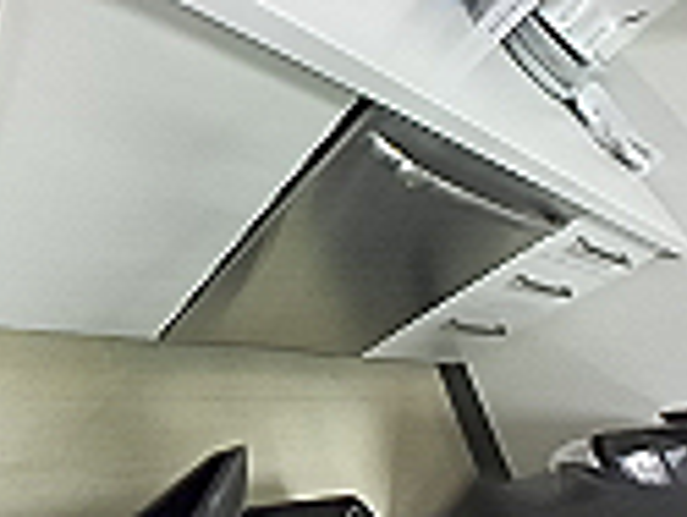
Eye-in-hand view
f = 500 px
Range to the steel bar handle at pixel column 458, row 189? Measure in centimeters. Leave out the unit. 80
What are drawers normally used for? They are used for storing things.
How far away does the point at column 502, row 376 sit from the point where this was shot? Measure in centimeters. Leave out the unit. 167
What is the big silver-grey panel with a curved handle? A dishwasher door
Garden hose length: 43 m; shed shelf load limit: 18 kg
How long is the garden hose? The garden hose is 43 m long.
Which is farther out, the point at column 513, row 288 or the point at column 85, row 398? point at column 513, row 288
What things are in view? A steel-fronted appliance, white drawers with dark handles, a countertop, the floor, and black gripper parts
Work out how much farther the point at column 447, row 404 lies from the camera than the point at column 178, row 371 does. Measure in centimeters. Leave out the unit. 59
